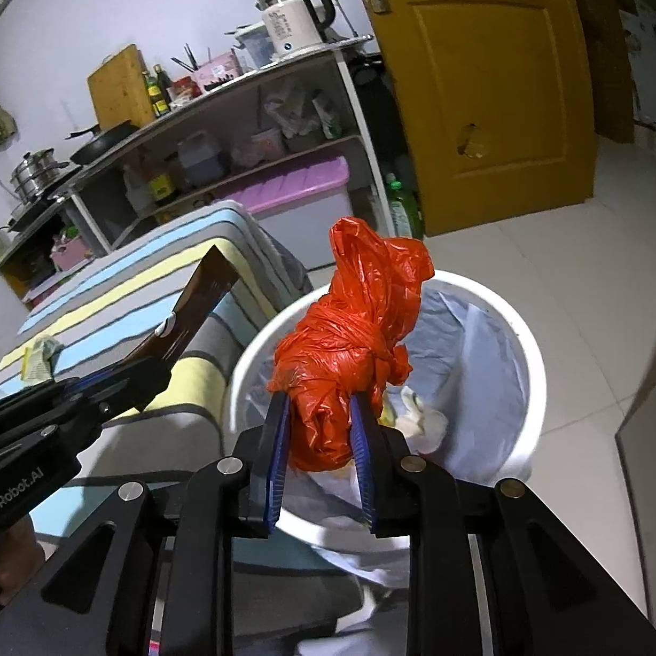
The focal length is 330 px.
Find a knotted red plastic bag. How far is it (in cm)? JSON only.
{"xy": [341, 350], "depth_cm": 12.1}
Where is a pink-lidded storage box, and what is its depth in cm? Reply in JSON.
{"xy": [297, 198], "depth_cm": 96.9}
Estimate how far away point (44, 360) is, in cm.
31.2
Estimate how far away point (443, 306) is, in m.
0.286
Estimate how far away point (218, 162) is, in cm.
112.5
